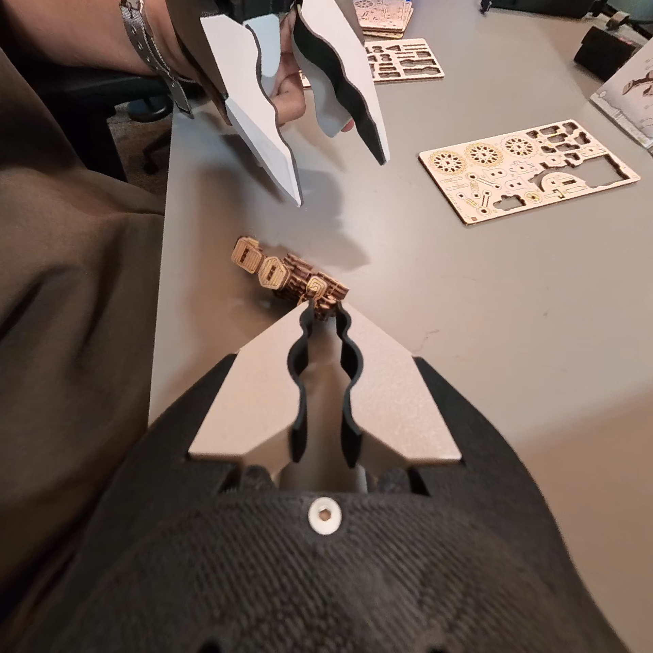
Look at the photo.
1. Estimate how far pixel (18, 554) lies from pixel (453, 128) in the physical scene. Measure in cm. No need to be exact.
Roughly 44cm
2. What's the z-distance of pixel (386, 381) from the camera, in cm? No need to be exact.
Roughly 8cm
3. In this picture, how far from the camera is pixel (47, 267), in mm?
Roughly 139mm
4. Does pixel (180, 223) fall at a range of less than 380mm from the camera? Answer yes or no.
Yes
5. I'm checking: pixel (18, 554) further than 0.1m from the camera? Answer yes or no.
Yes
